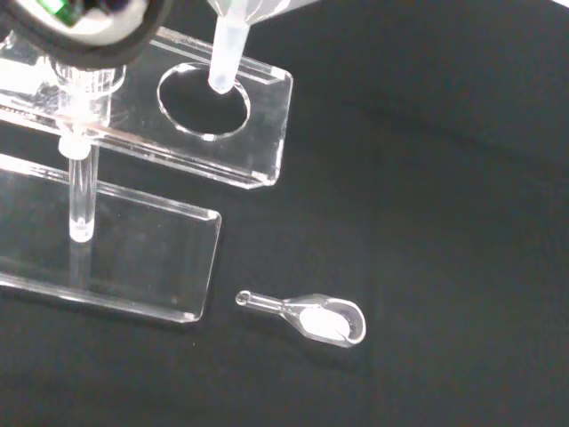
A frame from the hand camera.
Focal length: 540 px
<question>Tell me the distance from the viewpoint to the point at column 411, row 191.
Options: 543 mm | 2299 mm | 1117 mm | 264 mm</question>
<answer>543 mm</answer>
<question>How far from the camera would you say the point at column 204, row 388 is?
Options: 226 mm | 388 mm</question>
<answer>388 mm</answer>
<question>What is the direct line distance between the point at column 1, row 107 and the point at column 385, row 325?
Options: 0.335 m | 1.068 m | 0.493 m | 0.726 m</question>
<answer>0.335 m</answer>
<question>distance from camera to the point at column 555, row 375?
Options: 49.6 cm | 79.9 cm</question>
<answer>49.6 cm</answer>
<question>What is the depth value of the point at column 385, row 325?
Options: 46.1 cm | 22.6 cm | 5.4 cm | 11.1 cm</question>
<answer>46.1 cm</answer>
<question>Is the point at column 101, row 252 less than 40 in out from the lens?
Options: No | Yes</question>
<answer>Yes</answer>
